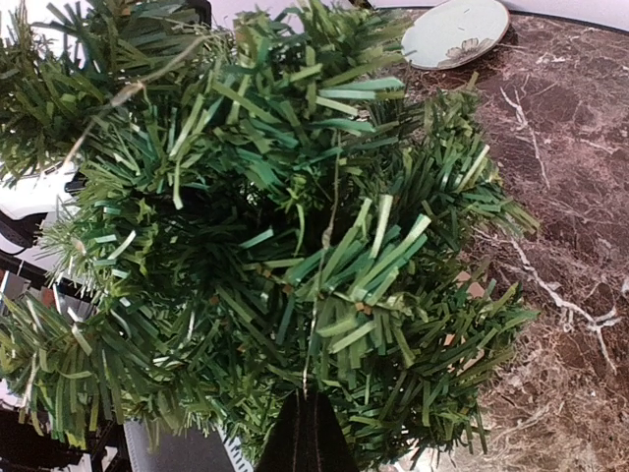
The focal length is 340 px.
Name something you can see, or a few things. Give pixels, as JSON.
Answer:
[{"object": "thin thread", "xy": [326, 237]}]

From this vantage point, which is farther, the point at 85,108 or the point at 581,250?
the point at 581,250

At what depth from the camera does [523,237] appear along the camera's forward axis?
29.5cm

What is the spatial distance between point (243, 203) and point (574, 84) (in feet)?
1.43

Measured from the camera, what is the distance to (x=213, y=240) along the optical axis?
106 millimetres

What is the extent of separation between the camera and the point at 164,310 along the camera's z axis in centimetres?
9.7

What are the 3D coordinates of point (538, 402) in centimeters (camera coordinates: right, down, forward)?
(20.7, 14.7, 22.4)

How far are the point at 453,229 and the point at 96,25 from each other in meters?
0.12

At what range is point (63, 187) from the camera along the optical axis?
0.32 meters

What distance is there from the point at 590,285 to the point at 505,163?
170mm

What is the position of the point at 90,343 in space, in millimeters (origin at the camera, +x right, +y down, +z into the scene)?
(-58, 29, 75)

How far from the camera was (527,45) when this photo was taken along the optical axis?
35.9cm

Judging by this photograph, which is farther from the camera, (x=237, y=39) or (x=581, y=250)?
(x=581, y=250)

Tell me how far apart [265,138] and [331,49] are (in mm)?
27

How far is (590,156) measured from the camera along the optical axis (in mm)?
263

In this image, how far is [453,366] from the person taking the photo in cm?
9.0

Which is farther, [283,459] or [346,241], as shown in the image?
[346,241]

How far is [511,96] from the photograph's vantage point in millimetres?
356
